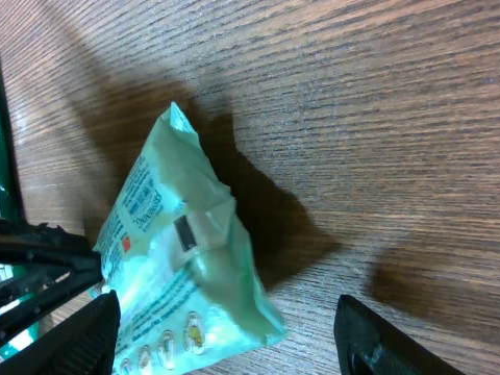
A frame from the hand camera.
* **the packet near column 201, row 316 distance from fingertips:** 0.8cm.
